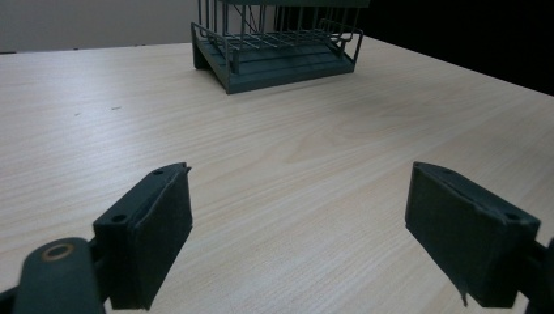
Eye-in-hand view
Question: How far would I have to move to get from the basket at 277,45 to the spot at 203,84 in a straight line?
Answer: about 0.125 metres

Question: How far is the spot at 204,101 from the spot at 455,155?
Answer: about 0.269 metres

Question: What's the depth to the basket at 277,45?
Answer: about 0.402 metres

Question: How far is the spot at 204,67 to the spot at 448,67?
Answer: about 0.491 metres

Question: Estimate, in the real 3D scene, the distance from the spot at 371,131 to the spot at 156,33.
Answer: about 1.630 metres

